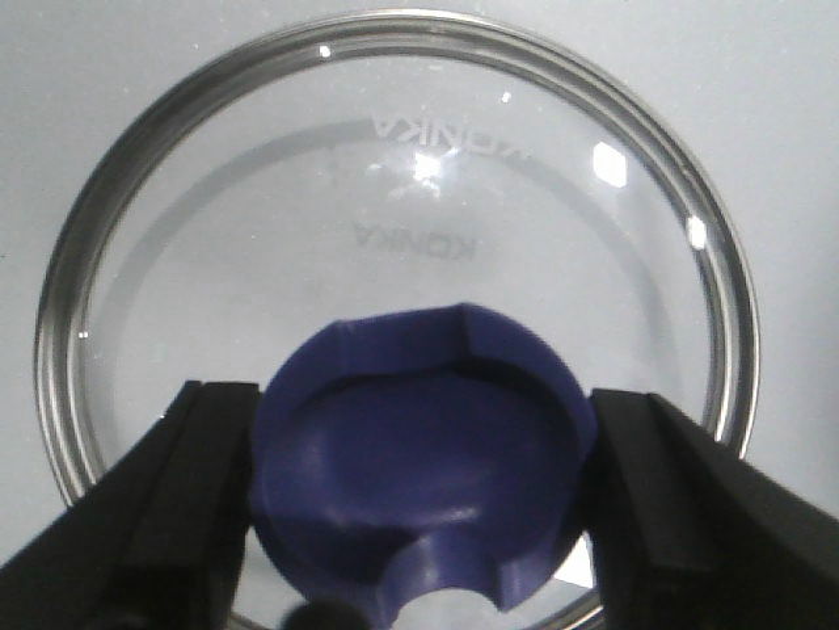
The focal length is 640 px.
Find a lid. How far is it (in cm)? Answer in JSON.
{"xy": [362, 164], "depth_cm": 17.5}
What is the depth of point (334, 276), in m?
0.18
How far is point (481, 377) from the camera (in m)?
0.10
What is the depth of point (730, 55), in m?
0.18
